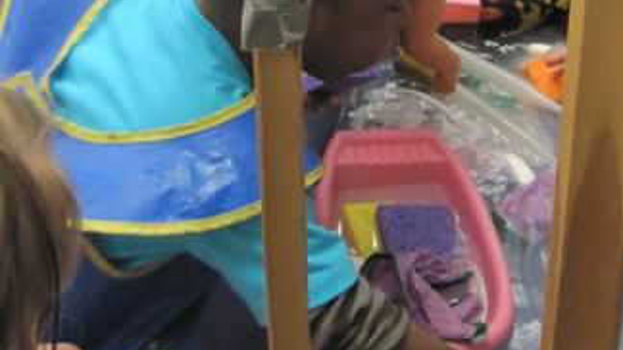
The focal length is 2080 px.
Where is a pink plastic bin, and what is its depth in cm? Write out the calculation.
Location: (420, 185)
Endpoints: (347, 131), (512, 327)
Apparent size = sqrt((512 - 347)^2 + (327 - 131)^2) = 256 px
Actual size ≈ 26.2 cm
Distance from the camera = focal length * actual size / apparent size = 2080 * 26.2 / 256 = 212.9 cm
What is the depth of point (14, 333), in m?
1.51
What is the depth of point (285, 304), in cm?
147.3
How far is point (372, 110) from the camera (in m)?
2.27
